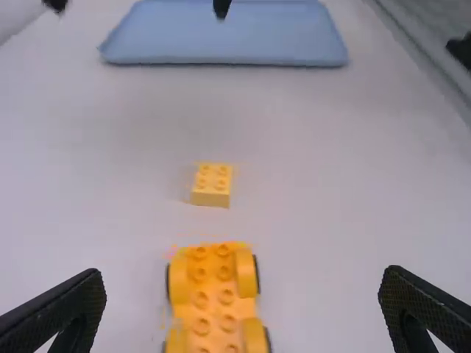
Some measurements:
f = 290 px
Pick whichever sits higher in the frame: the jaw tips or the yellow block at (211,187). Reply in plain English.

In the frame, the yellow block at (211,187) appears higher than the jaw tips.

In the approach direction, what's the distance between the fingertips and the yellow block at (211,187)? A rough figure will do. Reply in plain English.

15 centimetres along the approach axis.

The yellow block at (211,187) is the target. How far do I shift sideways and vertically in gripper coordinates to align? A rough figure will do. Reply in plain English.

The gripper should go 3 centimetres left and 4 centimetres down.

